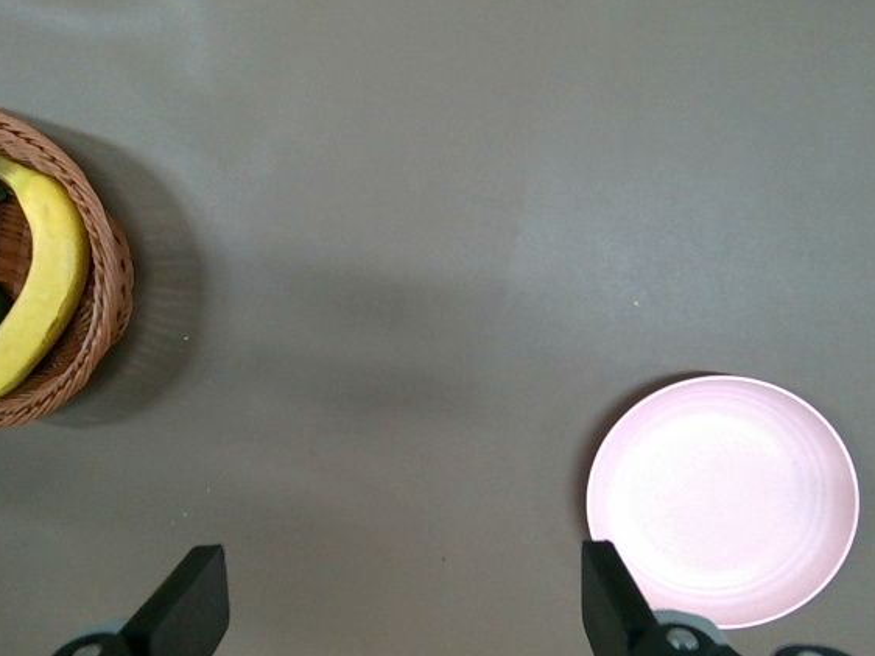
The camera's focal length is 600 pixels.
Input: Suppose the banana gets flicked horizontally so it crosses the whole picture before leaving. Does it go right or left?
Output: Right.
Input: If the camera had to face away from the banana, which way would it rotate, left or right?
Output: Right.
